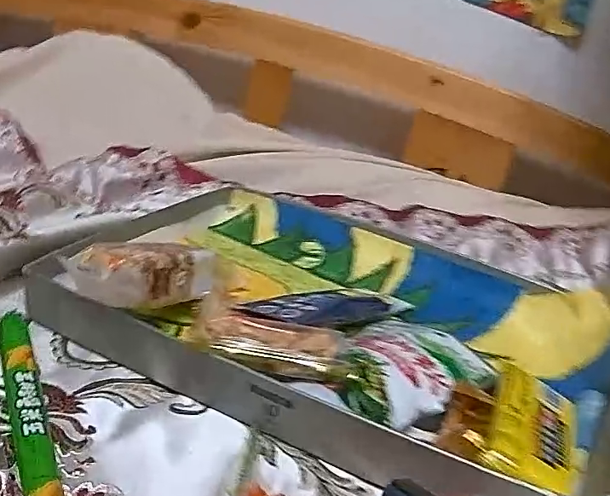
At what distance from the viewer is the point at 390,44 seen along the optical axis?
29.04 inches

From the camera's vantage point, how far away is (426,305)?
48.0 cm

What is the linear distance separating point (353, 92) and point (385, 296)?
1.013ft

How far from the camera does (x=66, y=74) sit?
24.84 inches

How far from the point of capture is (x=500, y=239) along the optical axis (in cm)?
57.1

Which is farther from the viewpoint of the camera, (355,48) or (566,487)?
(355,48)

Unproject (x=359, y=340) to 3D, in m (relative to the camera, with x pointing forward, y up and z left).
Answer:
(0.368, -0.053, -0.032)

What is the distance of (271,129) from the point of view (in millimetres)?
699

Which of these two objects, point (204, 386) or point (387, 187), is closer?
point (204, 386)

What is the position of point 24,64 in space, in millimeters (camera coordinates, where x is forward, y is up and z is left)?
(617, 206, 291)

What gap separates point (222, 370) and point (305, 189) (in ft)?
1.052

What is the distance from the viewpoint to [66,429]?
0.272 metres

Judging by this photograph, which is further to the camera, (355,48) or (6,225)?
(355,48)

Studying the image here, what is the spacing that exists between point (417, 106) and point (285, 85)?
0.489 feet

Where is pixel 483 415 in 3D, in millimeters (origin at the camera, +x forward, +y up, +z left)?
(335, -89, -101)

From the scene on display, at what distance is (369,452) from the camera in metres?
0.284

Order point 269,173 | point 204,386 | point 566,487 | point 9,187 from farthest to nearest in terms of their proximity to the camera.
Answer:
point 269,173 → point 9,187 → point 204,386 → point 566,487

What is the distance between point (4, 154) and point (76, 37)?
0.190 metres

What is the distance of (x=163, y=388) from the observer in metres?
0.333

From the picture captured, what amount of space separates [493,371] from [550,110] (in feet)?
1.276

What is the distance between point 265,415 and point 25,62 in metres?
0.506

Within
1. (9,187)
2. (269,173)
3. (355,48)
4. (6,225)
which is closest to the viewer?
(6,225)

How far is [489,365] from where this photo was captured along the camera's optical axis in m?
0.406
